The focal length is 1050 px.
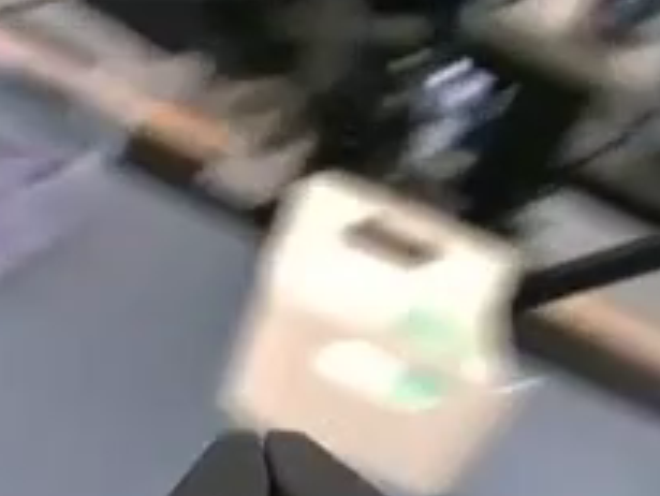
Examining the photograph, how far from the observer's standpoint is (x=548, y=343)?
2.573ft

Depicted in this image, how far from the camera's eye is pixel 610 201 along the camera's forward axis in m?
1.21

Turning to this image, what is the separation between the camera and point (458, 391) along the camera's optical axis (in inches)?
19.73

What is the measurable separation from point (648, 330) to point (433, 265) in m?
0.29

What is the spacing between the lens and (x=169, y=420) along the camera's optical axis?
1.638ft

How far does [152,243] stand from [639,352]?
0.39m

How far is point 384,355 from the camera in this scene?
499mm

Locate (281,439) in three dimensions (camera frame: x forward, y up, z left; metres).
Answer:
(0.105, -0.019, 0.005)

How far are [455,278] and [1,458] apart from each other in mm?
331

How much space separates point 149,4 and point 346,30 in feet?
0.32

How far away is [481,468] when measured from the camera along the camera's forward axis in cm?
59.4

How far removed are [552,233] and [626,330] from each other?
0.34m

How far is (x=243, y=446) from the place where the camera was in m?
0.10

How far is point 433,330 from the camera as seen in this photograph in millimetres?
650

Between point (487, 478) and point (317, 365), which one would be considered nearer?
point (317, 365)

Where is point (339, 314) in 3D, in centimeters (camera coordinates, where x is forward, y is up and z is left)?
(49.7, -3.1, -0.3)

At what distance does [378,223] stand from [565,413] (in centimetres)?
18.0

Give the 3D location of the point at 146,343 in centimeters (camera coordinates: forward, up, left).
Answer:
(55.6, -5.1, 10.0)

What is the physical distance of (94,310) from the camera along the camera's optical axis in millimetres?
561
